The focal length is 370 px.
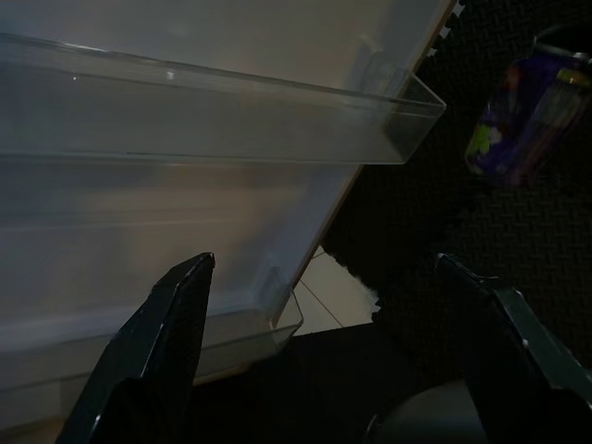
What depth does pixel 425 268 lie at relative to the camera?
2.994 ft

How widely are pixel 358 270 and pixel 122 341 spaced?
0.994m

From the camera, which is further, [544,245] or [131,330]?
[544,245]

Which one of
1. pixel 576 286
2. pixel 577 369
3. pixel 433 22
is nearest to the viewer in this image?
pixel 577 369

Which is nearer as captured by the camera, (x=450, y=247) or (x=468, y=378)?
(x=468, y=378)

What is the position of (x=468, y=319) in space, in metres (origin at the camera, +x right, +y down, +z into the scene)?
(0.042, 0.024, 0.091)

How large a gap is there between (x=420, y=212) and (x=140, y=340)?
94.0cm

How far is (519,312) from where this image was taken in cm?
7.8

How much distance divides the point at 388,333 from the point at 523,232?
1.295ft

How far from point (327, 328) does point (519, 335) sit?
0.850m

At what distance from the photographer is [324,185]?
43.3cm

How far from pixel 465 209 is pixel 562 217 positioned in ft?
0.640

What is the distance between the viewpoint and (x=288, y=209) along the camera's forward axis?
46.0 centimetres

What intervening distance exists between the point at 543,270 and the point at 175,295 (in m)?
0.933

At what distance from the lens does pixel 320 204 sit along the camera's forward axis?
17.50 inches

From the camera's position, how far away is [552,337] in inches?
2.87

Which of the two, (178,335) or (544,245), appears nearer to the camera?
(178,335)

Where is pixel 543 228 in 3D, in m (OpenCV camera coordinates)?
(0.545, 0.012, 0.814)

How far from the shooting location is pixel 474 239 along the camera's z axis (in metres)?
0.864

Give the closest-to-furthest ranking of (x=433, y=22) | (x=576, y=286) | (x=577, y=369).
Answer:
1. (x=577, y=369)
2. (x=433, y=22)
3. (x=576, y=286)

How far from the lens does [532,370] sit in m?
0.069

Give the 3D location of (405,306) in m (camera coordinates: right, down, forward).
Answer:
(0.276, 0.215, 0.947)

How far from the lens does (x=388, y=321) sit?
3.172 feet
